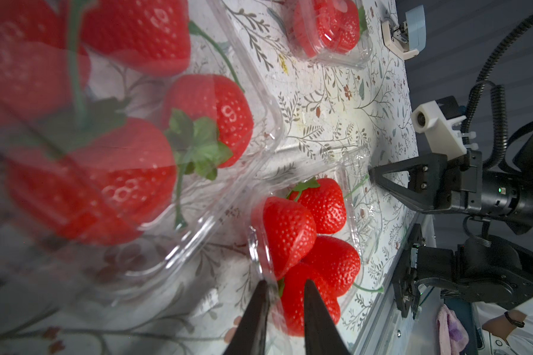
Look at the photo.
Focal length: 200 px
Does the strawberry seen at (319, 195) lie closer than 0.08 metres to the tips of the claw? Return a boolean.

True

